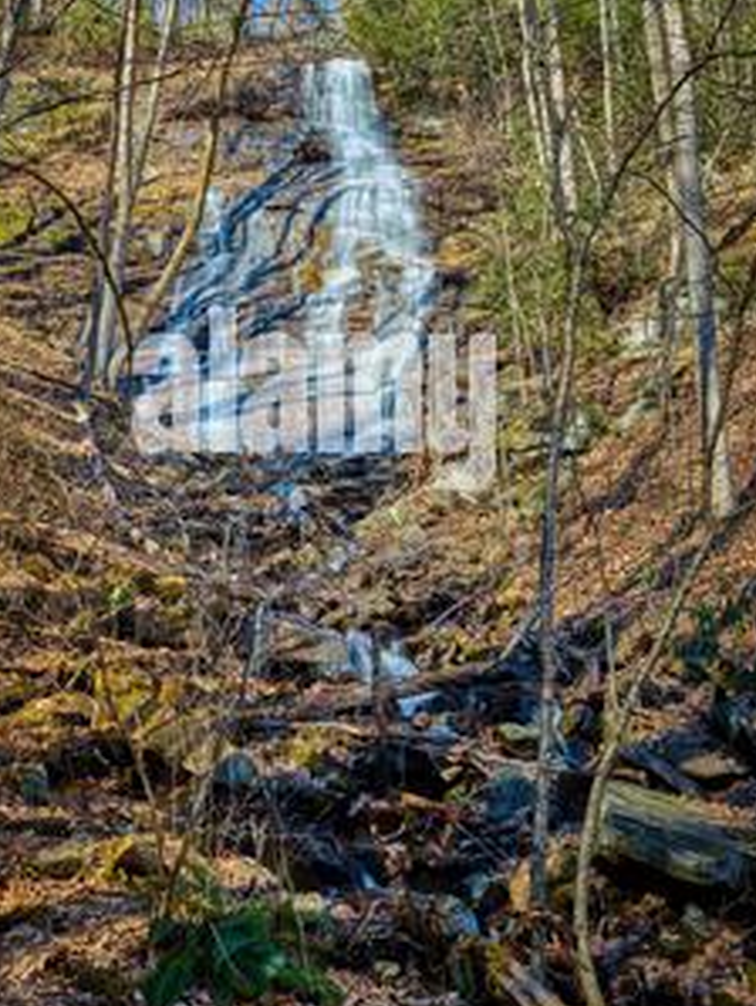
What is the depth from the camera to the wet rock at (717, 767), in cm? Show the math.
Edge pixels: (679, 768), (746, 771)
True span across the line of sight ~ 32.8 cm
Apparent span = sqrt((746 - 679)**2 + (771 - 768)**2) = 67 px
Focal length ~ 1000 px
Depth = focal length * true span / apparent span = 1000 * 32.8 / 67 = 489.6 cm
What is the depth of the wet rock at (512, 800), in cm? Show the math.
Edge pixels: (509, 769), (509, 823)
True span across the line of sight ~ 25.6 cm
Apparent span = 823 - 769 = 54 px
Depth = focal length * true span / apparent span = 1000 * 25.6 / 54 = 474.1 cm
